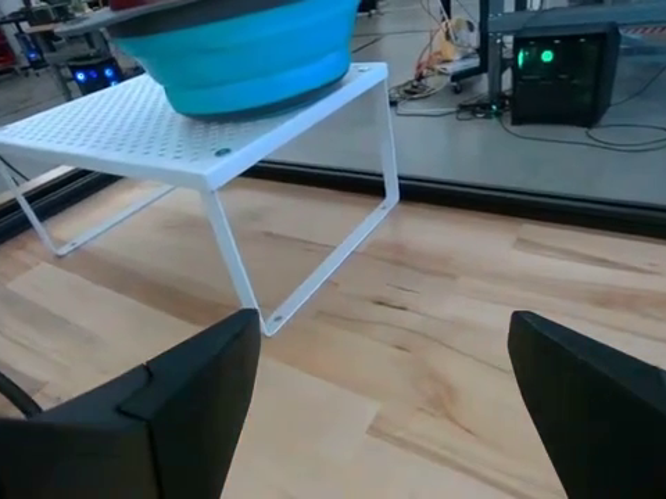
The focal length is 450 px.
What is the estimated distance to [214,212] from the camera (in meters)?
0.274

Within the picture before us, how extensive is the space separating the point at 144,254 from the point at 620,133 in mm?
2615

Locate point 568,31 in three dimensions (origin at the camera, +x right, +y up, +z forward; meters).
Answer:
(1.226, 1.139, 2.316)

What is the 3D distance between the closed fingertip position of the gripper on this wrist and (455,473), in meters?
0.160

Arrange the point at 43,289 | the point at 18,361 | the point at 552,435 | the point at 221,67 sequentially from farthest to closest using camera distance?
the point at 43,289
the point at 18,361
the point at 221,67
the point at 552,435

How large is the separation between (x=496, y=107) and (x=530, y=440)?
2968mm

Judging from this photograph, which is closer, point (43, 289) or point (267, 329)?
point (267, 329)

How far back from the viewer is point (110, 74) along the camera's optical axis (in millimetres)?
4403

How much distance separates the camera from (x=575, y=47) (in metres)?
2.331

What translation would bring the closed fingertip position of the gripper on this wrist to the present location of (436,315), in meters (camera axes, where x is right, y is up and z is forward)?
(0.061, -0.028, 0.214)

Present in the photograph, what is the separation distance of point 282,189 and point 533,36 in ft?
8.063

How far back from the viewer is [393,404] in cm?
26.9

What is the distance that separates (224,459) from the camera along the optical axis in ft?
0.280

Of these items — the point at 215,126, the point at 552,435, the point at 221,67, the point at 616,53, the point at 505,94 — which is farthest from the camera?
the point at 505,94

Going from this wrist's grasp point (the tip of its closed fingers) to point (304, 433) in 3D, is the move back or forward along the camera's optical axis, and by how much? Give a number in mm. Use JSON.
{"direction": "forward", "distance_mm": 154}

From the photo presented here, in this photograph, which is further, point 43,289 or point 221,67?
point 43,289

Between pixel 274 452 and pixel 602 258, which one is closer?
pixel 274 452

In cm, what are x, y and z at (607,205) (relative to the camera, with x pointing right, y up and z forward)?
(22.7, 3.6, 36.7)

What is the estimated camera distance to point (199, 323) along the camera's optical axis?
362 millimetres

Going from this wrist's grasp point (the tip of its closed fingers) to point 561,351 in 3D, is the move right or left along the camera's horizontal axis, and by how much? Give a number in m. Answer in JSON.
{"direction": "right", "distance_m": 0.030}

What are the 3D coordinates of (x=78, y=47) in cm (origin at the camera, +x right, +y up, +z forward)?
(-266.9, 211.7, 477.8)

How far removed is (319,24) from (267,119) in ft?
0.232

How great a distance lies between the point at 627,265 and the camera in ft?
1.077

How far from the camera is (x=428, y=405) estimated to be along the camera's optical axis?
0.263 m

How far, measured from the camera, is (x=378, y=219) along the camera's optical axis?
0.439 m

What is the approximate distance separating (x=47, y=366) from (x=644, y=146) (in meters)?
2.619

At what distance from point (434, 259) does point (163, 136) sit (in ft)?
0.754
